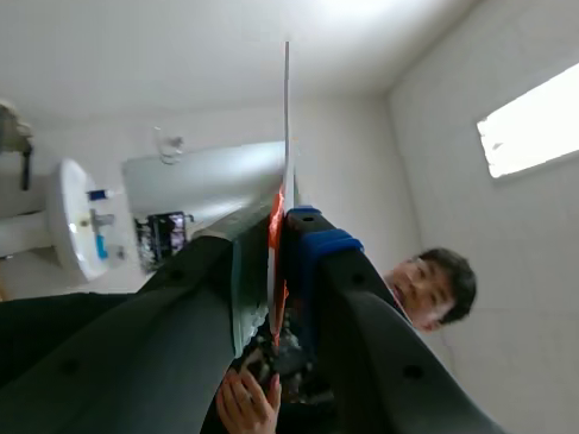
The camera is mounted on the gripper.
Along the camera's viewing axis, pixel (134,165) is 2.42 m out.
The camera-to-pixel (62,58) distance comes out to 1.74 m.
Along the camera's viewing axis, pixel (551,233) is 1.63 m out.
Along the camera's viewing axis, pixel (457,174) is 2.10 m out.
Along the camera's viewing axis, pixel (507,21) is 1.60 m out.
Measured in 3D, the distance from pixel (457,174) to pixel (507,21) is 0.71 m.
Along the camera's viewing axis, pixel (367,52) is 2.05 m out.
